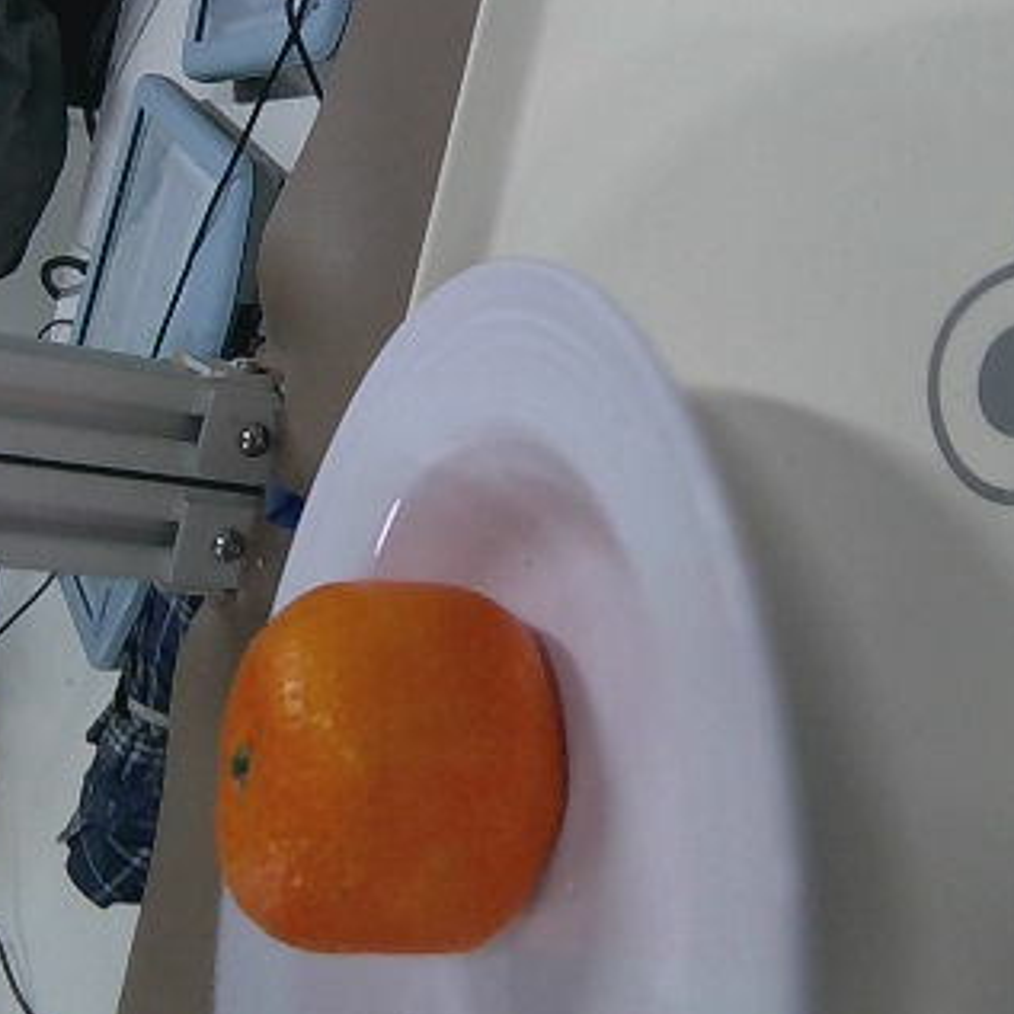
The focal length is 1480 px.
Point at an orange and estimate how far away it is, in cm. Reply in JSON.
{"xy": [395, 775], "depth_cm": 24.3}
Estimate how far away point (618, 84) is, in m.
0.316
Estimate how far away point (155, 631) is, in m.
0.691
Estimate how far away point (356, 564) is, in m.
0.317
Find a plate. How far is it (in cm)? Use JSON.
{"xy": [516, 455], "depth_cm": 27.3}
